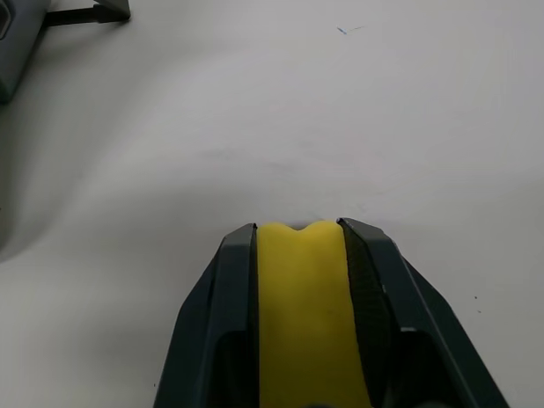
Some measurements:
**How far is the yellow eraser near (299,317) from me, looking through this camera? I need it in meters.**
It's 0.083 meters away.

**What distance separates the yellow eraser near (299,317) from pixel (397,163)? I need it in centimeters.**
Straight line: 7.0 centimeters.

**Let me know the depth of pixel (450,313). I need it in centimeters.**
It's 6.5 centimeters away.

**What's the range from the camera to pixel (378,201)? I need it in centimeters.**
That's 11.6 centimeters.

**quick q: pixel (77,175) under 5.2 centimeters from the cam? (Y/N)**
N.

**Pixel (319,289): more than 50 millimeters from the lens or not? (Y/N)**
Y.

